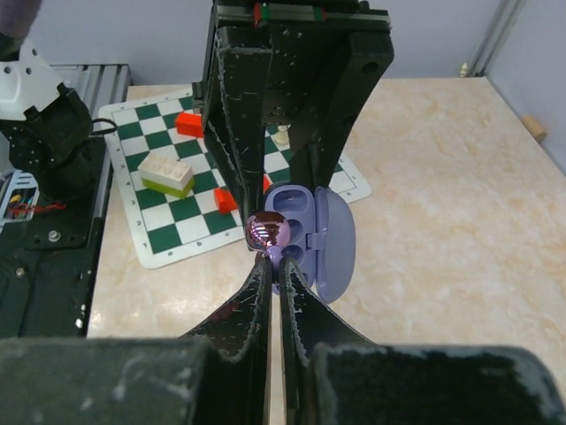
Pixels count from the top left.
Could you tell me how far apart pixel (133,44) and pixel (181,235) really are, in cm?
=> ~42.0 cm
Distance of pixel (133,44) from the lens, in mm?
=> ~700 mm
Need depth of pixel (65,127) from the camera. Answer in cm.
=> ~42.8 cm
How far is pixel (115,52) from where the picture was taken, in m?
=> ~0.708 m
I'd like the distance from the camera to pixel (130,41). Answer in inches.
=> ~27.3 in
